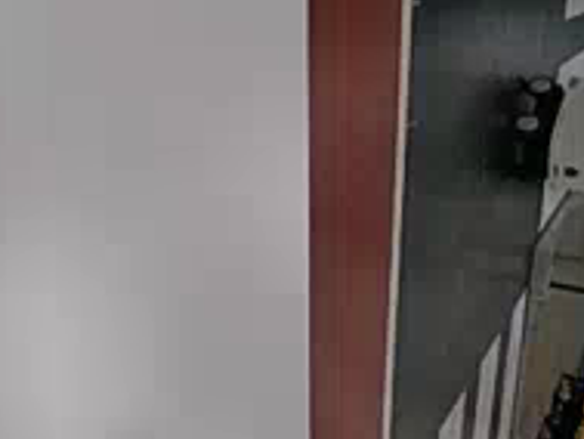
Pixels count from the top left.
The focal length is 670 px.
Of the spot at pixel (50, 347) and the spot at pixel (570, 159), the one nearer the lens is the spot at pixel (50, 347).
Of the spot at pixel (224, 384) and the spot at pixel (137, 125), the one nearer the lens is the spot at pixel (137, 125).
Of the spot at pixel (152, 51) and the spot at pixel (363, 128), the one nearer the lens is the spot at pixel (152, 51).
From the lens, the spot at pixel (567, 270) is about 710 cm away.
Going straight from the spot at pixel (152, 51) to the spot at pixel (363, 128) covers 237 cm.
A straight line from the spot at pixel (224, 384) to the spot at pixel (567, 270) would be 722 cm long.
